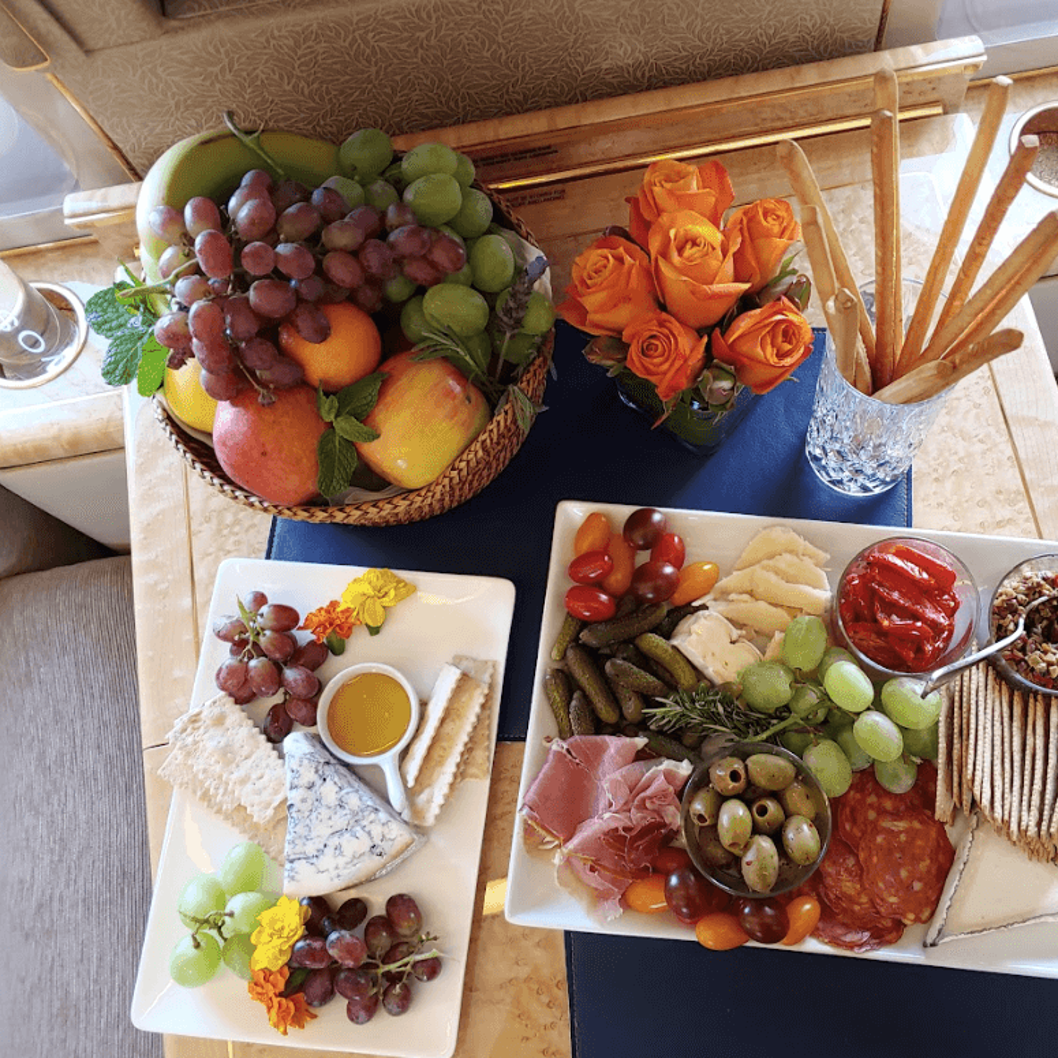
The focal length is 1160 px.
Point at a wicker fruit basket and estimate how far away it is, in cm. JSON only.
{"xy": [404, 503], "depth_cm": 59.9}
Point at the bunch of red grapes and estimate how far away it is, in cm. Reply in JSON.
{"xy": [281, 275], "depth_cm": 53.8}
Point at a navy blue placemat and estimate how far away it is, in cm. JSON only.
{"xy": [598, 473], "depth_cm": 68.8}
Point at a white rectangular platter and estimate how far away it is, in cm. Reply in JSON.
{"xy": [980, 954], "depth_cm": 58.9}
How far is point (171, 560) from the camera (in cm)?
68.2
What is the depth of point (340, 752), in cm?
62.6
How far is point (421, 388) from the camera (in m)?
0.56
